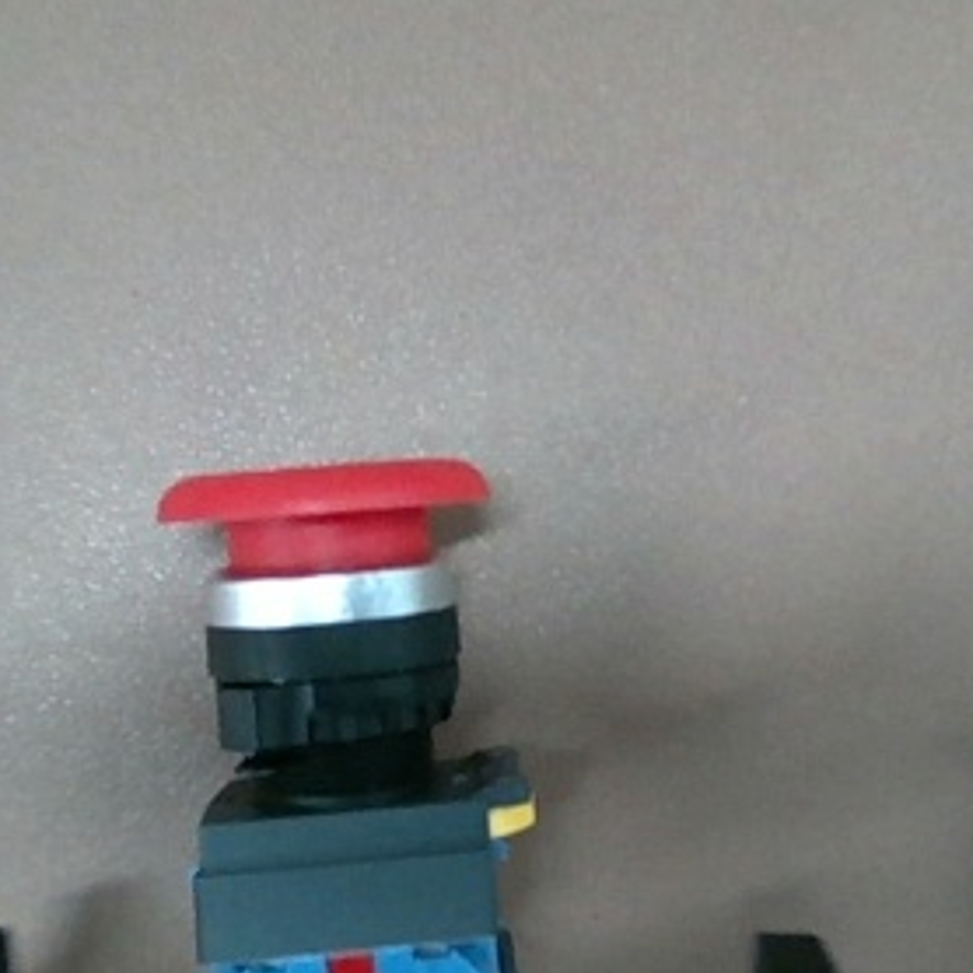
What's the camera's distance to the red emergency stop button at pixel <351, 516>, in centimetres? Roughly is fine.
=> 16
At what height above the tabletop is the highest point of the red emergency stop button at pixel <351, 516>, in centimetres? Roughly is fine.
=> 3
